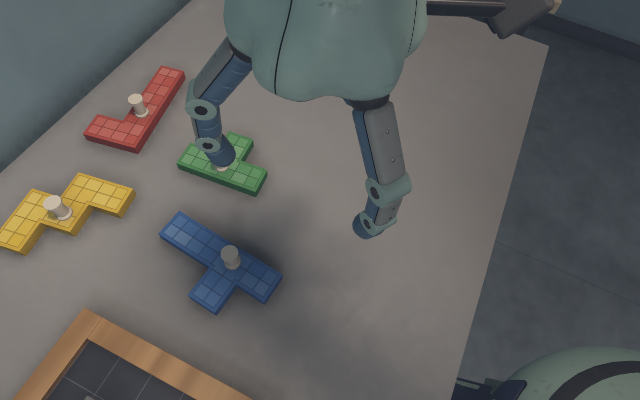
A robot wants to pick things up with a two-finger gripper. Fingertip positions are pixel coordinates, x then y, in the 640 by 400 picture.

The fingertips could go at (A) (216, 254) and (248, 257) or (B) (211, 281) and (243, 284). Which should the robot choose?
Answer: A

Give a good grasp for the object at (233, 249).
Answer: [[214, 265], [248, 253]]

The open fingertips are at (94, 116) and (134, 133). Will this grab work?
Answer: No

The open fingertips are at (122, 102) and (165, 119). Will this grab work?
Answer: Yes

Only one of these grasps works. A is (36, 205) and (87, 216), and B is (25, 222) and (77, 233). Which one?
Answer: A

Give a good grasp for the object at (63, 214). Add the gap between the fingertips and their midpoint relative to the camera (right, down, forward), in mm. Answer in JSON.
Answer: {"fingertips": [[46, 222], [76, 199]], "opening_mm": 41, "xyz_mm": [-317, 14, 480]}

